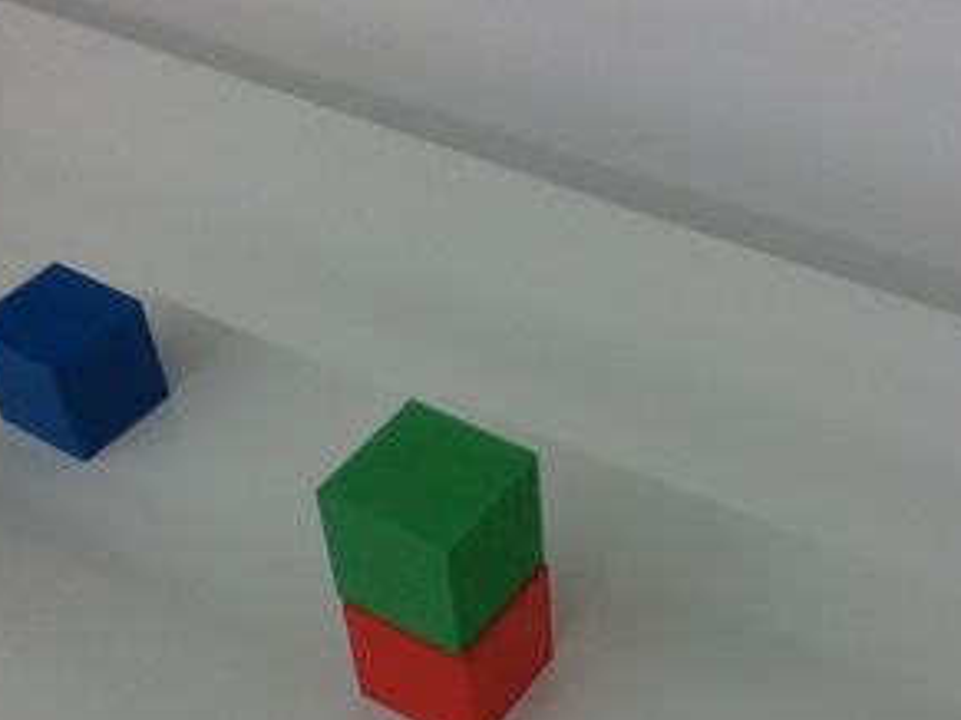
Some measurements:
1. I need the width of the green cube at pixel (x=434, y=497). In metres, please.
Approximately 0.071 metres
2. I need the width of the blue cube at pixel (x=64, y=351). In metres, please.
Approximately 0.072 metres
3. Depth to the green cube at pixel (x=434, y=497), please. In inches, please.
Approximately 17.6 inches
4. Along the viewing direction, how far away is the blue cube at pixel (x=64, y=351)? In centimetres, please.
Approximately 58.7 centimetres
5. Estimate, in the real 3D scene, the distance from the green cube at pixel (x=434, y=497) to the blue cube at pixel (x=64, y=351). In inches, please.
Approximately 8.5 inches
